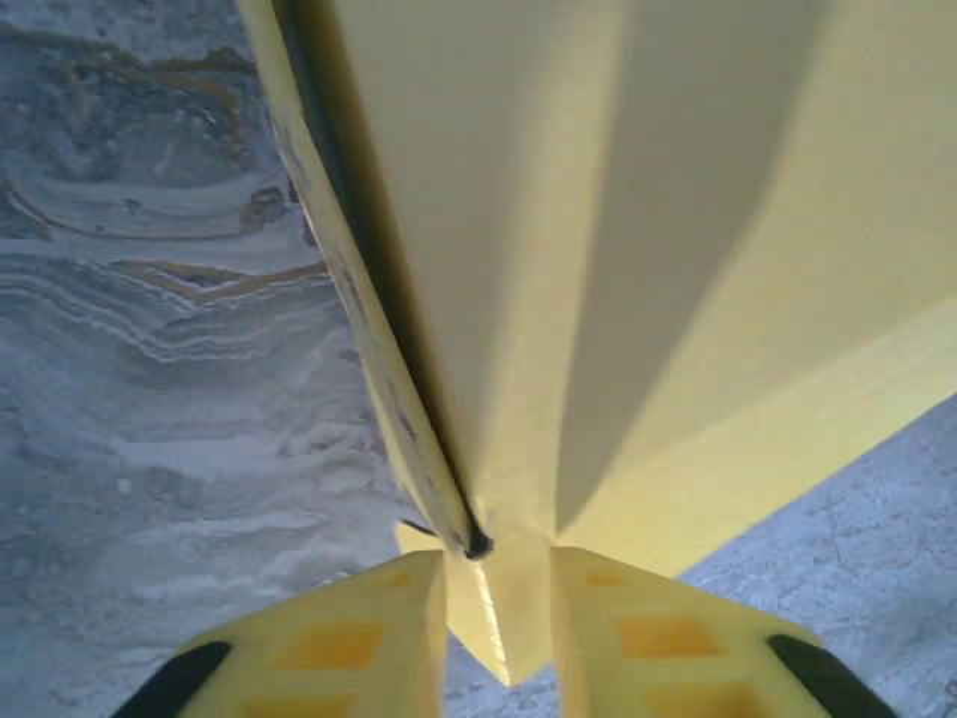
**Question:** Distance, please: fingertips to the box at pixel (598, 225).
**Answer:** about 6.1 centimetres

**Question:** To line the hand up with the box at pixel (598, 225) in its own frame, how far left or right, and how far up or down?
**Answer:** 1.7 centimetres right, 5.0 centimetres up

